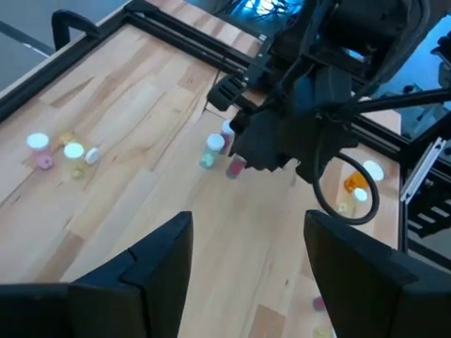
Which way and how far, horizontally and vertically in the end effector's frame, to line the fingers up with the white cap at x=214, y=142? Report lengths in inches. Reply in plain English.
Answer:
The sideways and vertical offset from the gripper's axis to the white cap at x=214, y=142 is 0.8 in left and 2.3 in down.
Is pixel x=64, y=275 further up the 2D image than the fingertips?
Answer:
No.
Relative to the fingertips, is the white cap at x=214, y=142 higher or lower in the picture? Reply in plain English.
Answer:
The white cap at x=214, y=142 is higher in the picture.
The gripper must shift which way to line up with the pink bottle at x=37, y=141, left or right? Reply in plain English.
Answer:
Compared with the jaws, the pink bottle at x=37, y=141 is off to the left.
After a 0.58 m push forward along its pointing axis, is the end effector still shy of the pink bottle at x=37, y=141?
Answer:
no
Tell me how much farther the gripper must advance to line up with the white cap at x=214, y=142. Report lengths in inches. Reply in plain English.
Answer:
Along the tool axis, the white cap at x=214, y=142 sits beyond the tool tip by 13.5 in.
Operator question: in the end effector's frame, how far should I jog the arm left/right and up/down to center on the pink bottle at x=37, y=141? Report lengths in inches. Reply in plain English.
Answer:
To line the gripper up with the pink bottle at x=37, y=141 in its own frame, it should move 10.5 in left and 1.9 in down.
